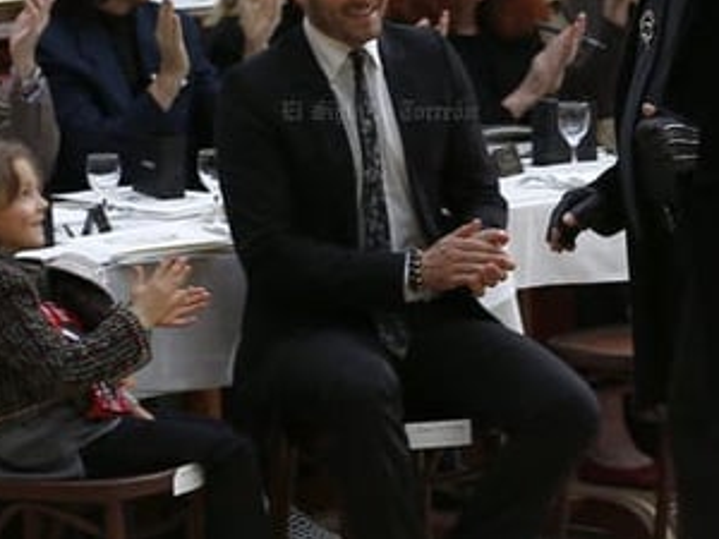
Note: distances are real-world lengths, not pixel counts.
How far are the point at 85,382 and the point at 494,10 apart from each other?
3.47 m

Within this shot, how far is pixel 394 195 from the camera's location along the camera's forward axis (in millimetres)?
13156

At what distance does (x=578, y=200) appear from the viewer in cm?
1205

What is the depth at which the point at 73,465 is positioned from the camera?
12.5 meters

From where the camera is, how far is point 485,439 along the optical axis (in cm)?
1508

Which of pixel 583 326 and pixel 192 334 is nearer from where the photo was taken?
pixel 192 334

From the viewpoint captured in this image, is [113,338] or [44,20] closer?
[113,338]

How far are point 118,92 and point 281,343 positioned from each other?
2.28m

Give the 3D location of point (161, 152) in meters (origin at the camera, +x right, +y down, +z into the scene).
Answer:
(-0.37, -0.22, 14.52)

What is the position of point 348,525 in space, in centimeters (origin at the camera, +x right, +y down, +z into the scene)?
(-2, 42, 1261)

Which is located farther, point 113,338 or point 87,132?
point 87,132

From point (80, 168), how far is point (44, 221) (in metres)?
1.88

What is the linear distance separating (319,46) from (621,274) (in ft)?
5.46

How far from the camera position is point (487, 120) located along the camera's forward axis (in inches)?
621

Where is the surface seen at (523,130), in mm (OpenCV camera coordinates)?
(327, -277, 15325)

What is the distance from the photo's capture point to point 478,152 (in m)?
13.3

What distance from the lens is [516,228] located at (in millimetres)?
14173

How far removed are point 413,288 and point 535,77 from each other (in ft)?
9.11

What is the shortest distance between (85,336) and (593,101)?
11.3ft

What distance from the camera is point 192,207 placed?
46.8 ft

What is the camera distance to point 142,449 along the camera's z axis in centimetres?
1249
